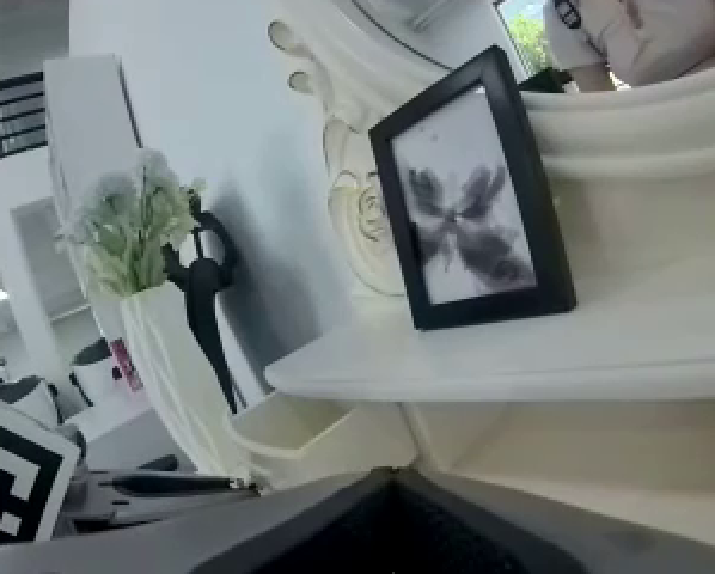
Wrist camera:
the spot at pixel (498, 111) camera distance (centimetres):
18.3
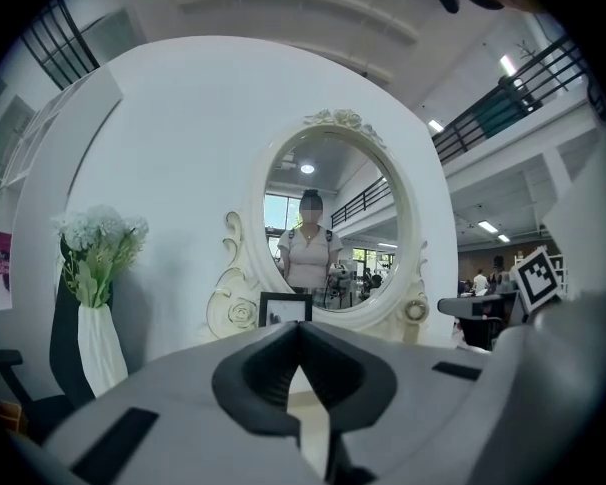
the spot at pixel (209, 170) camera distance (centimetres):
38.0
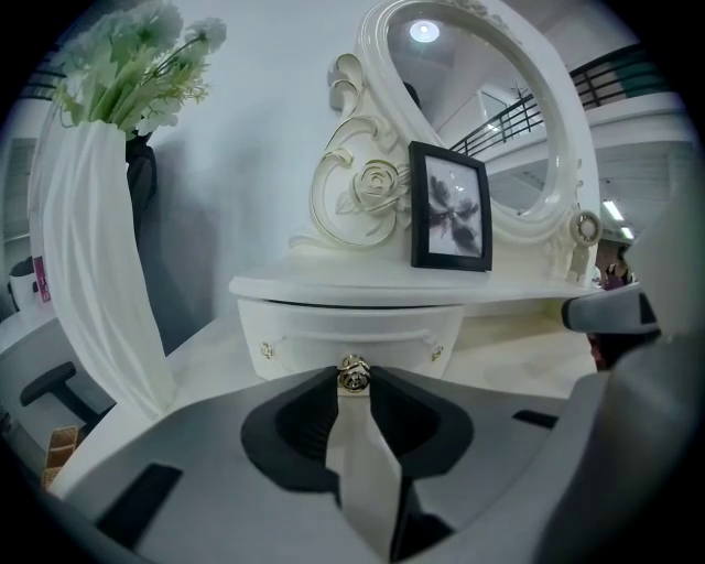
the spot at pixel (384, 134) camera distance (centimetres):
18.0
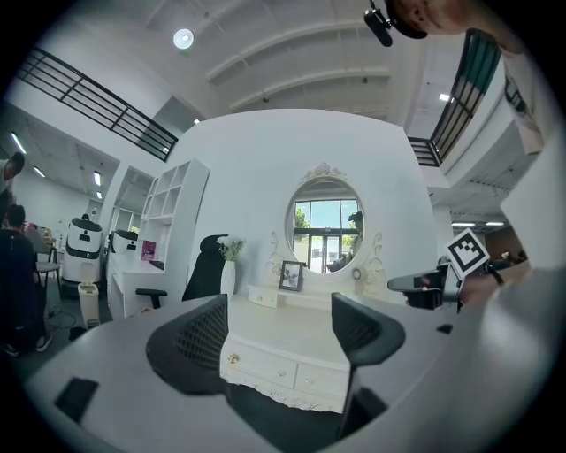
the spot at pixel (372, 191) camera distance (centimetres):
69.0
